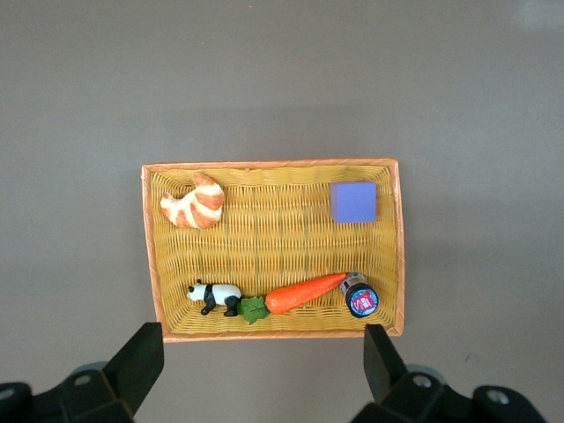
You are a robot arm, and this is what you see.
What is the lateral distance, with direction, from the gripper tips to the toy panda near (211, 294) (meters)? Left by 0.112 meters.
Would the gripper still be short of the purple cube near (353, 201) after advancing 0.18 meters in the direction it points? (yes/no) Yes.
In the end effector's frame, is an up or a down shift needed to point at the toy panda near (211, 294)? Down.
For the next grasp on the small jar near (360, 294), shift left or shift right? Right.
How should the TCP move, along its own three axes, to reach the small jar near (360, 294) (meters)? Right by 0.124 meters; down by 0.088 meters; forward by 0.344 meters.
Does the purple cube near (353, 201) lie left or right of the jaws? Right.
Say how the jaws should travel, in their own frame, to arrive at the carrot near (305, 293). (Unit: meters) Right by 0.044 meters; down by 0.103 meters; forward by 0.399 meters.
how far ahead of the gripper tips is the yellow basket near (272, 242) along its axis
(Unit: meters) 0.428 meters.
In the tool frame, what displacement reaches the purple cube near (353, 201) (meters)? Right by 0.115 meters; up by 0.052 meters; forward by 0.365 meters.
